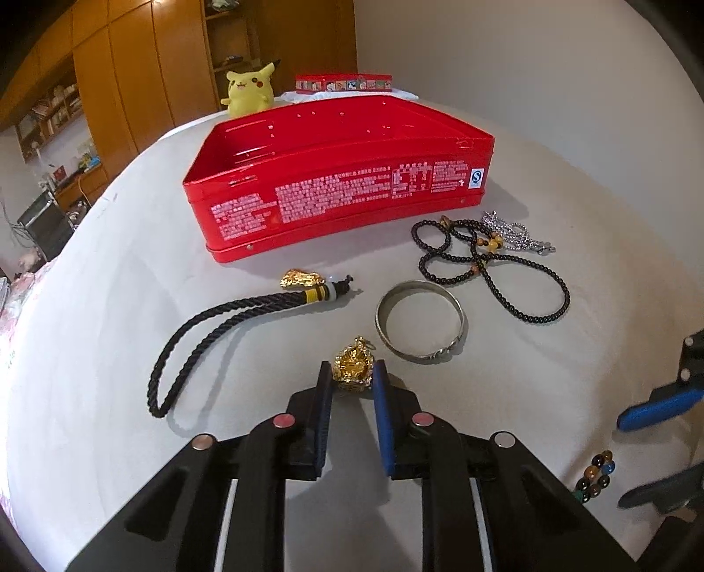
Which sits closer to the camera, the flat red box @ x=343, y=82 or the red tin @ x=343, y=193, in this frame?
red tin
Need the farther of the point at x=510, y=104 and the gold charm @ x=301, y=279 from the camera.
point at x=510, y=104
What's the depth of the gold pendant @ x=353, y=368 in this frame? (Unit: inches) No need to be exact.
5
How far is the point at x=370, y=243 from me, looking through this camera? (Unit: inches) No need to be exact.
7
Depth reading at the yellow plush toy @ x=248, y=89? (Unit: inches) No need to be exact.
19
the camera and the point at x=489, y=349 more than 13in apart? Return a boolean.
False
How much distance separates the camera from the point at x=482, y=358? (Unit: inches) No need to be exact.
5
